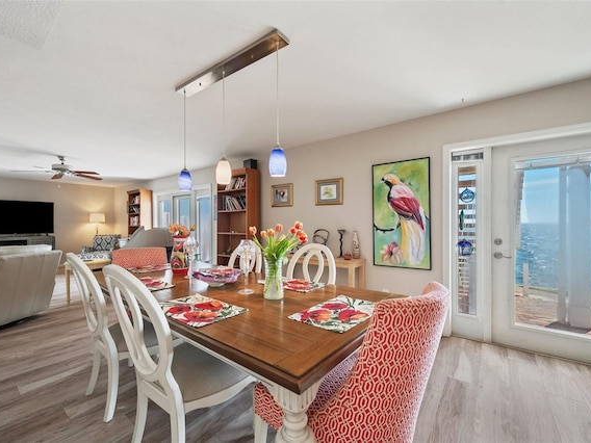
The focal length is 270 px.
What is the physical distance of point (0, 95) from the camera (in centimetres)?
216

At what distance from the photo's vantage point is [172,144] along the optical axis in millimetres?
3644

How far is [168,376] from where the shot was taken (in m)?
1.09

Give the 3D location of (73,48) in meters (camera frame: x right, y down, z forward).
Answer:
(-1.40, -1.08, 1.62)

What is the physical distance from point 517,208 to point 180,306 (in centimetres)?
294

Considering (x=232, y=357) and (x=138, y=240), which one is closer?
(x=232, y=357)

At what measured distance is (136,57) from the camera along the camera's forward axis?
5.70 feet

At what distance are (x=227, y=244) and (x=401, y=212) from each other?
9.97 ft

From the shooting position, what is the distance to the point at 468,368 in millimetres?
2203

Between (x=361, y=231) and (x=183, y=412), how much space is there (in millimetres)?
2606

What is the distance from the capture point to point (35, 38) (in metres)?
1.50

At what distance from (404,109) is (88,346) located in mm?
3846

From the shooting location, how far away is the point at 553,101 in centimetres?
228

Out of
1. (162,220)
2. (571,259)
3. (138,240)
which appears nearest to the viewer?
(571,259)

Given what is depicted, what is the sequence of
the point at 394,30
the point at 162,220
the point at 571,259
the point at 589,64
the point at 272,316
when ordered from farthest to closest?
the point at 162,220 > the point at 571,259 > the point at 589,64 > the point at 394,30 > the point at 272,316

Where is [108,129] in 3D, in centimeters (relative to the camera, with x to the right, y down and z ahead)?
(-221, -108, 306)

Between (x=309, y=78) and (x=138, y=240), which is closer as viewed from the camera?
(x=309, y=78)

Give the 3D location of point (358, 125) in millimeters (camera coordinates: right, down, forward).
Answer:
(705, -1094, 3064)

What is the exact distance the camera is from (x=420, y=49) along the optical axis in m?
1.74

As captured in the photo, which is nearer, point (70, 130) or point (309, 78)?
point (309, 78)

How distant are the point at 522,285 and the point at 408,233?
1.06 m

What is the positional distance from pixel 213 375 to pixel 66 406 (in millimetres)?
1304

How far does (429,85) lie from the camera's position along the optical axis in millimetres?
2211
